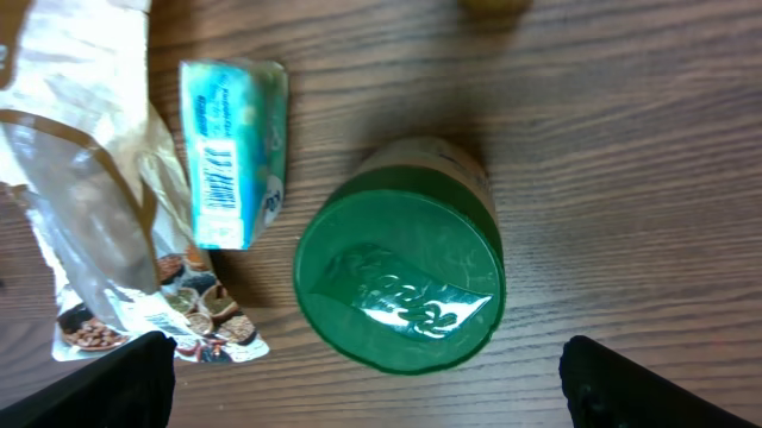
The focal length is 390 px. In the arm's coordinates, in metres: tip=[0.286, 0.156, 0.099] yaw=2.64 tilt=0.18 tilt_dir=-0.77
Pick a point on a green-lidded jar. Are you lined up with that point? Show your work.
Green-lidded jar: at (400, 272)
Spot straight below the gripper: (391, 296)
Gap right in the picture ≈ 0.002 m
Gap up in the picture ≈ 0.008 m
Picture right, in the arm's axes = (cos(yaw), sin(yaw)) = (cos(2.64), sin(2.64)) = (-0.877, 0.481)
Picture up, in the arm's axes = (-sin(yaw), cos(yaw)) = (-0.481, -0.877)
Move = gap right × picture right + gap up × picture up = 0.002 × (-0.877, 0.481) + 0.008 × (-0.481, -0.877) = (-0.006, -0.006) m
New position = tip + move = (0.286, 0.156) + (-0.006, -0.006) = (0.280, 0.150) m
Distance to move = √((-0.006)² + (-0.006)²) = 0.008 m
Lined up (within 0.02 m)? 0.008 < 0.02, so yes
